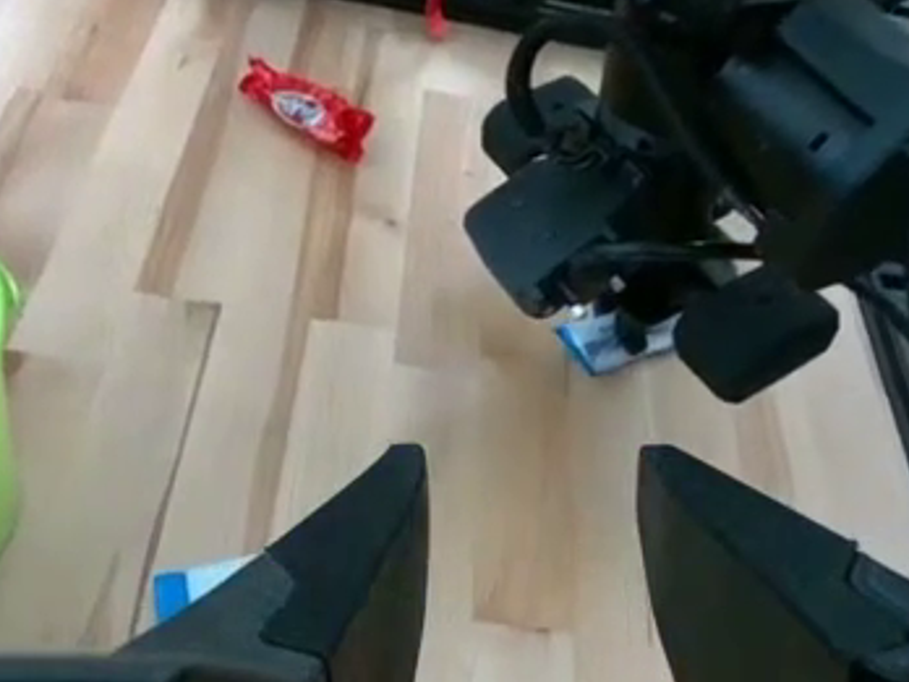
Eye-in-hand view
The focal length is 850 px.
Q1. Judging by the picture, is the red candy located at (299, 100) right of the gripper or left of it? Answer in JSON.
A1. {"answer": "left"}

Q2. Which vertical direction in image space decreases the gripper's distance from the red candy? Answer in JSON.
A2. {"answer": "up"}

